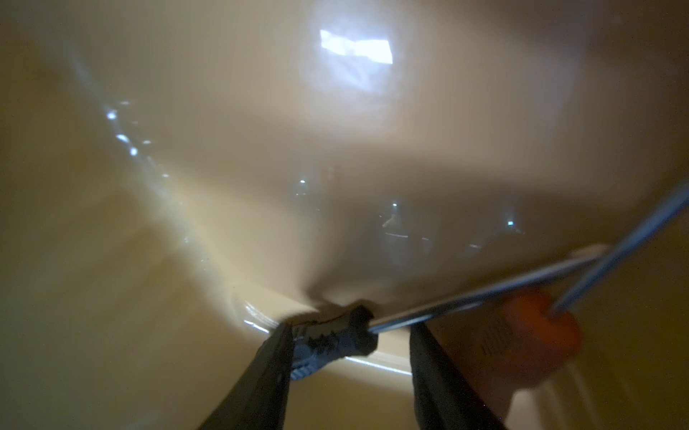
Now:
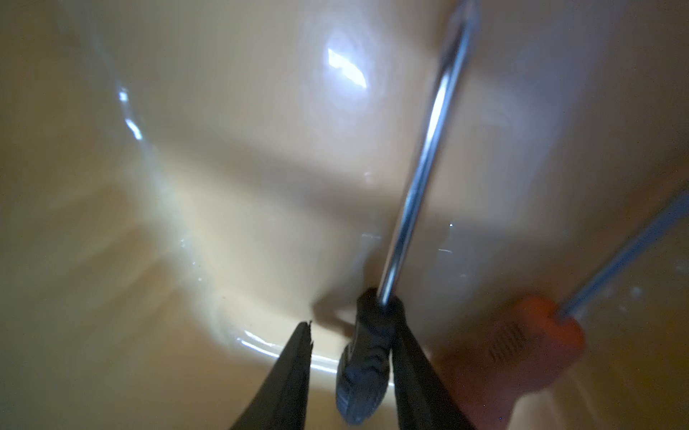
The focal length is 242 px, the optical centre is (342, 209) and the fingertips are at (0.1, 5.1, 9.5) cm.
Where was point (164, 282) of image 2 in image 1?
[176, 276]
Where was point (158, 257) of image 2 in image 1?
[169, 253]
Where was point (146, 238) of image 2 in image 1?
[155, 237]
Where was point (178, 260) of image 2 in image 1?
[187, 255]
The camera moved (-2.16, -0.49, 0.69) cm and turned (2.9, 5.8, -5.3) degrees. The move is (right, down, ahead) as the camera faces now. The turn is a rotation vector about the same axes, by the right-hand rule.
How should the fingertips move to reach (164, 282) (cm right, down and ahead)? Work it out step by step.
Same point in image 1: (176, 276)
Lens distortion: small
With the camera's turn undone = (176, 276) rotated by (-2.9, -5.8, 5.3) degrees = (127, 277)
Shift in x = 127 - 164 = -37 px
Pixels from centre = 127 - 342 = -215 px
Depth = (focal length * move right - pixels from centre * move ahead) / shift = (242 * (-2.16) - (-215) * 0.69) / (-37) = (-522.72 - (-148.35)) / (-37) = -374.37 / (-37) = 10.1 cm
Right of the camera ~ -7.5 cm
Down from the camera ~ 2.9 cm
Offset = (right, down, depth) - fingertips = (-7.5, 2.9, 10.1) - (0.1, 5.1, 9.5) = (-7.6, -2.2, 0.6) cm
Is that point where the fingertips would close? no
